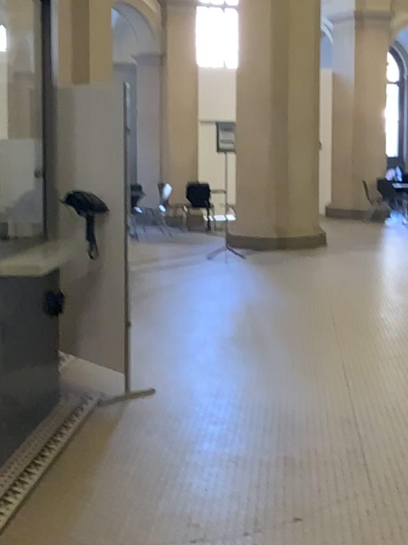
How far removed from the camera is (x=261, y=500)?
4410mm

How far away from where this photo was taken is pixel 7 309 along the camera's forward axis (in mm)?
4938

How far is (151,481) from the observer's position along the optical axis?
4.62 metres

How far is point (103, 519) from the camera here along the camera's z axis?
422cm
